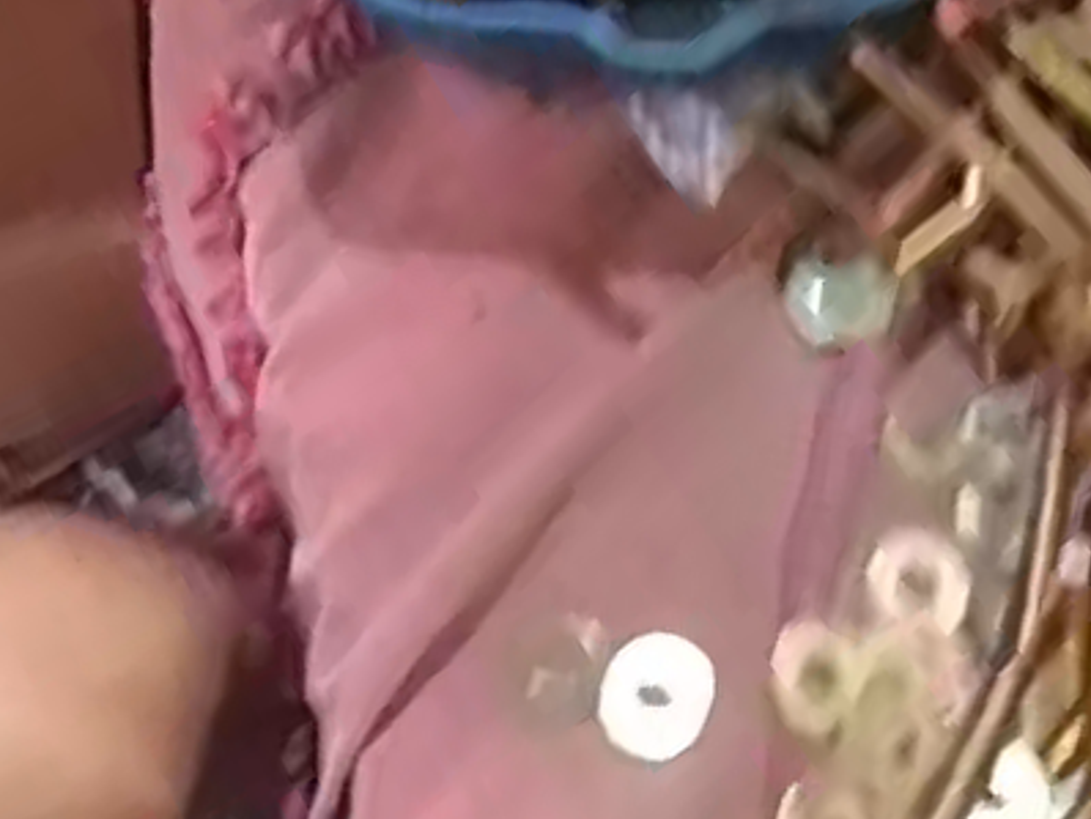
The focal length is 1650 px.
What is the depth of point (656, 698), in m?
0.394
